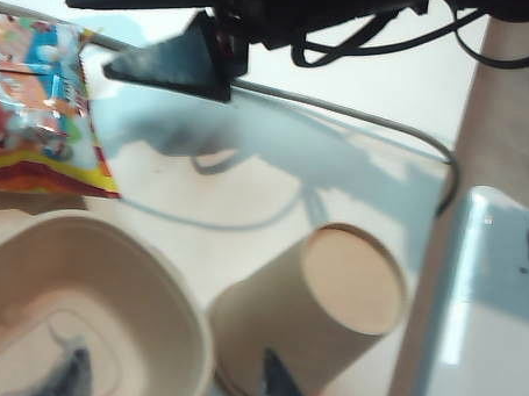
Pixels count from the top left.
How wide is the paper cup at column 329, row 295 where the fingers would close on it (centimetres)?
I'd estimate 5.8 centimetres.
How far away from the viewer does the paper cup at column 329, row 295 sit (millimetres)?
Roughly 225 millimetres.
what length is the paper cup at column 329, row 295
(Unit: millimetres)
Roughly 113 millimetres.
